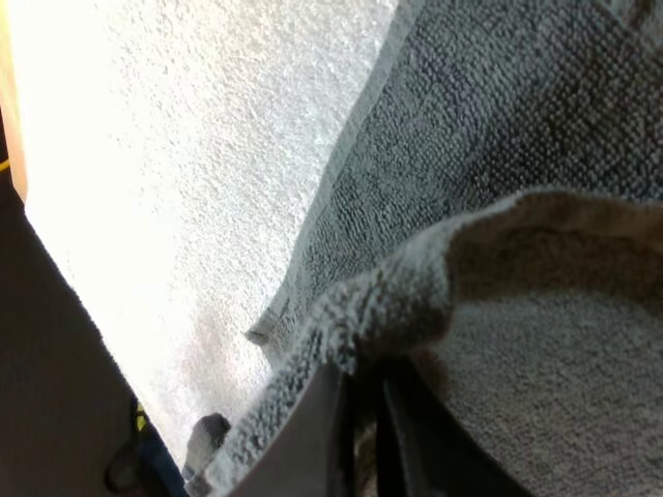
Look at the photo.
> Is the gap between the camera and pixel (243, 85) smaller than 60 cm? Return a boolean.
true
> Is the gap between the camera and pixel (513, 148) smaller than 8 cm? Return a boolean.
false
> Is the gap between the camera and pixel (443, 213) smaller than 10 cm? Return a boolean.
false
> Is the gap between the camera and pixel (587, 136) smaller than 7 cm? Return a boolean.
false
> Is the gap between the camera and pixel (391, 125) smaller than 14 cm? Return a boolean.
false
